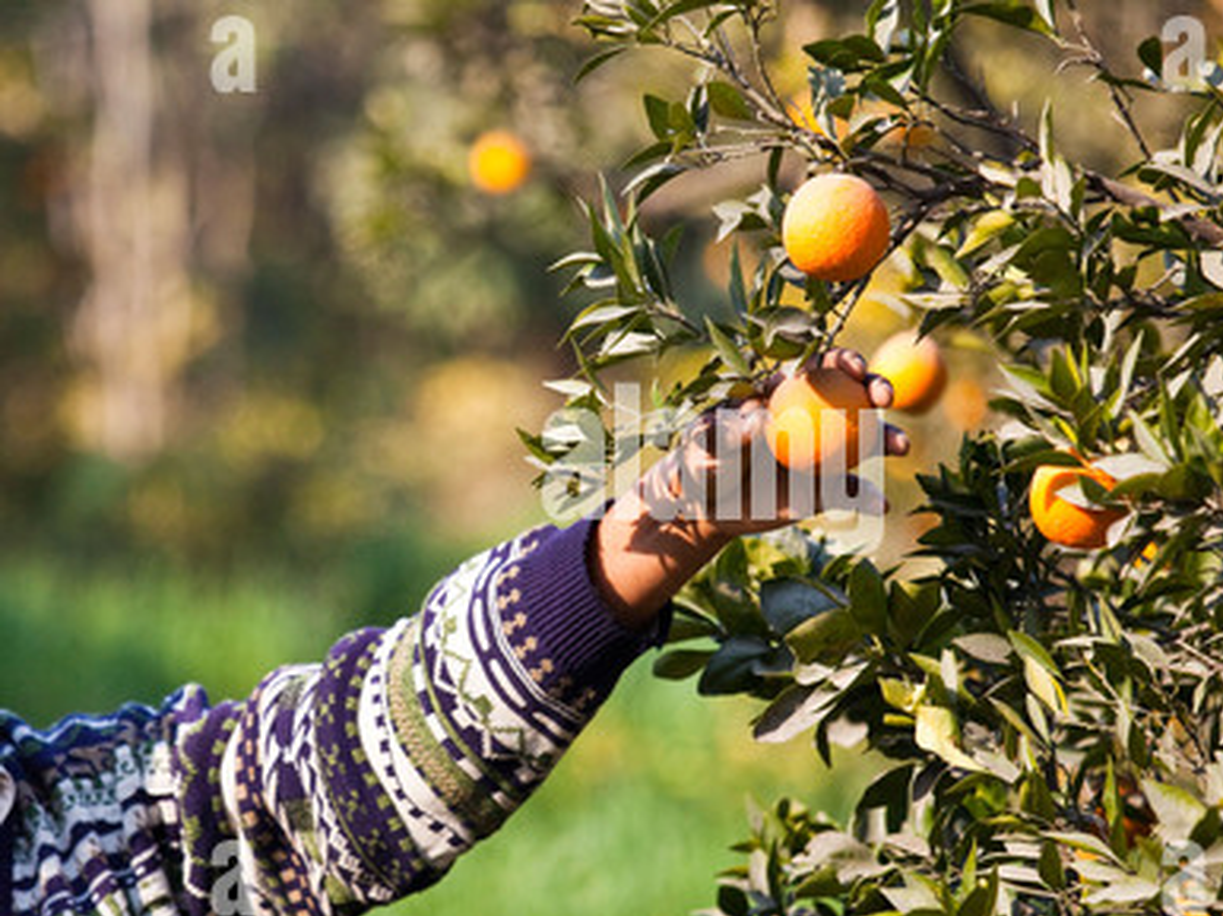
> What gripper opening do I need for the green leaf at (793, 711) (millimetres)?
Side to side, the width of the green leaf at (793, 711) is about 26 mm.
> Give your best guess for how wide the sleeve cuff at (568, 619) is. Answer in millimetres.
The span of the sleeve cuff at (568, 619) from edge to edge is 106 mm.
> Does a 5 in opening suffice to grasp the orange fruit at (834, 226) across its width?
yep
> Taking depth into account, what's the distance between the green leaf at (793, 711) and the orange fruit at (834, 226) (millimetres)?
Measured point to point, the green leaf at (793, 711) and the orange fruit at (834, 226) are 314 mm apart.
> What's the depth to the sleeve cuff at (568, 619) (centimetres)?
The sleeve cuff at (568, 619) is at a depth of 172.5 cm.
